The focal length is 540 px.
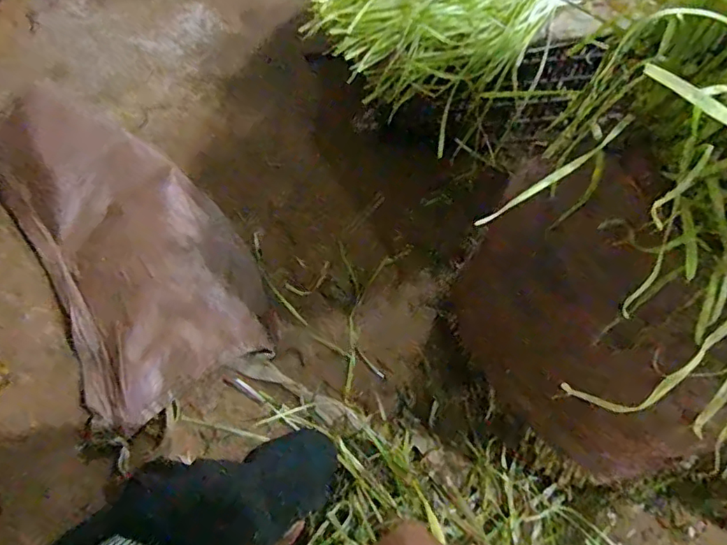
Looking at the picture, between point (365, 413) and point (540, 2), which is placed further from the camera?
point (540, 2)

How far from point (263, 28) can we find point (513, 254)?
0.914 metres

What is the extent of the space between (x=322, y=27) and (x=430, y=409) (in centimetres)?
66.2

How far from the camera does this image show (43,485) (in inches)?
29.13

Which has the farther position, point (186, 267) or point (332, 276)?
point (332, 276)

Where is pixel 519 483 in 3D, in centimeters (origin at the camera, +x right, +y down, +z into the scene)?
(23.1, 31.6, 83.0)

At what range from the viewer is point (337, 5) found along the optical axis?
2.976 ft

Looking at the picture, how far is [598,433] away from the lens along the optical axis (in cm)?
79.8

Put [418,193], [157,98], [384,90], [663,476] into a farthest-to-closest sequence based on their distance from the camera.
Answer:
[157,98], [418,193], [384,90], [663,476]

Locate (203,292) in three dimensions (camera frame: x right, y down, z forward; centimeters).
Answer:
(-26.7, 3.3, 88.7)

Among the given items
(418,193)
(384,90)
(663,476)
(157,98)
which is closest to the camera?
(663,476)

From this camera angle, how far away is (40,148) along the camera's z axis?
0.984 m

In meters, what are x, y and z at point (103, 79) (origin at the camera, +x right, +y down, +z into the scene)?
(-0.622, -0.463, 1.254)

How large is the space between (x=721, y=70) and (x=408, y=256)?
614mm

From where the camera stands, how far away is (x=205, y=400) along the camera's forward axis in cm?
84.4

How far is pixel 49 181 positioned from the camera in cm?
98.1

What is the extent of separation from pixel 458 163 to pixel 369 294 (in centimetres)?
29.9

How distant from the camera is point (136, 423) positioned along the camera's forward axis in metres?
0.809

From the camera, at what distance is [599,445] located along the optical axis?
0.798 meters

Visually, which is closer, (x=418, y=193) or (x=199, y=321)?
(x=199, y=321)

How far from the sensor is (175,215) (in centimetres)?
100.1

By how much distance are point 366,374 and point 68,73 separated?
102.6cm

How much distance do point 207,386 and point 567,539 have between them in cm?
57.9
